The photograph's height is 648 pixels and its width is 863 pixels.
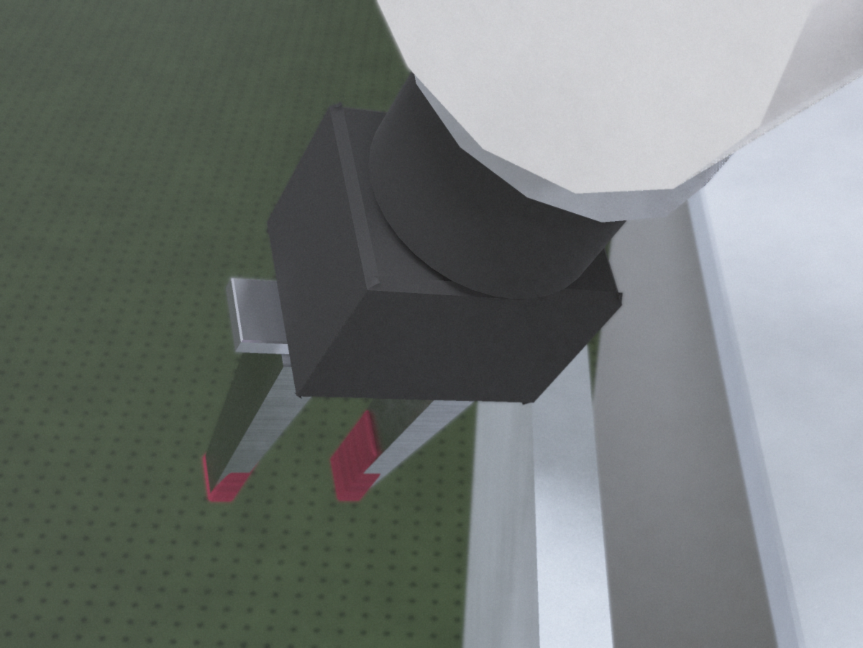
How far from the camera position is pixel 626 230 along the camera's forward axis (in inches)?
46.34

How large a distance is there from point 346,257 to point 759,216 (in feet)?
1.642

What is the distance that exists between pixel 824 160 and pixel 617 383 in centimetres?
41.8

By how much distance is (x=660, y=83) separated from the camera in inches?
10.11

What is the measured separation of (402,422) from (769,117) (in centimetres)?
23.1

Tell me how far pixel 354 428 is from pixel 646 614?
3.224 feet

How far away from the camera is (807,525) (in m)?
0.623

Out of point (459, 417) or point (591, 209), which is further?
point (459, 417)

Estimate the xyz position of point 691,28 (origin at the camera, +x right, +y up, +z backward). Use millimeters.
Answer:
(42, 48, -248)

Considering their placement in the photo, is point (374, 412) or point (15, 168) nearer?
point (374, 412)

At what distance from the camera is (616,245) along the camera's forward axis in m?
1.186

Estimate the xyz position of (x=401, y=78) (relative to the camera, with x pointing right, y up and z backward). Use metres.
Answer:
(-0.054, 0.440, -2.736)

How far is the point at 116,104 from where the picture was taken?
2.622m

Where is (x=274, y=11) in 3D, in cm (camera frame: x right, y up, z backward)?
(-30.4, 60.3, -295.4)

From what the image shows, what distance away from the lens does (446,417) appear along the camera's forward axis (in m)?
0.454

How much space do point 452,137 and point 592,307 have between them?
70 mm

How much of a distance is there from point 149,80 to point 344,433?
3.418ft

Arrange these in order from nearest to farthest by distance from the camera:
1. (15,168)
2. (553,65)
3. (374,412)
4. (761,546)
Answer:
(553,65)
(374,412)
(761,546)
(15,168)

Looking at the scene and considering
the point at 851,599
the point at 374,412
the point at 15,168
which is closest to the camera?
the point at 374,412

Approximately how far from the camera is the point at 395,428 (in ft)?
1.521

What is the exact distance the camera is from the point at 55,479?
6.005 ft

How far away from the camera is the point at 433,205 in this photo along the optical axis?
0.345m

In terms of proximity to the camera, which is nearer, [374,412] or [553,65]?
[553,65]
